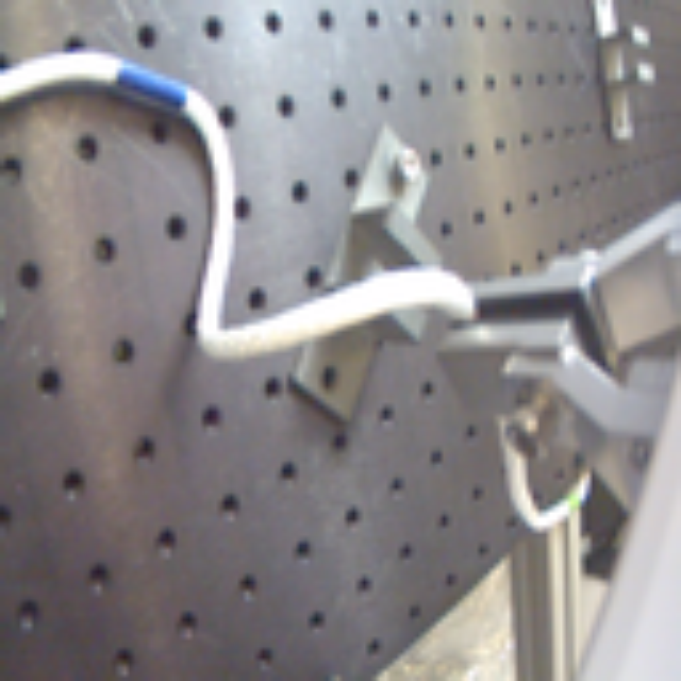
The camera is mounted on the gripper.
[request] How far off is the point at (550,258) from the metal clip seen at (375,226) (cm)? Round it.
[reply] 15 centimetres
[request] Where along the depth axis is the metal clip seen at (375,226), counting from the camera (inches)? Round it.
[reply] 8 inches
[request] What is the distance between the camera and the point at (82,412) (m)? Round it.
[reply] 0.16 metres
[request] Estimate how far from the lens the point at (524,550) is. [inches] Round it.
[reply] 14 inches
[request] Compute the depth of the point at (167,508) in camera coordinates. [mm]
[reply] 173 millimetres
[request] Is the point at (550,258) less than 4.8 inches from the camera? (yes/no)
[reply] No
